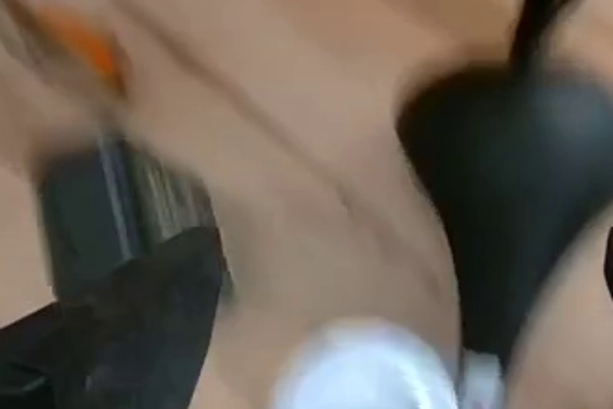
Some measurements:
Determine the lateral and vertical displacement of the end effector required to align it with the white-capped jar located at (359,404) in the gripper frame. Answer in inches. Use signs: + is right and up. [-0.4, -1.8]
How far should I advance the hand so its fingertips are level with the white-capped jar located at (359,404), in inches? 0.4
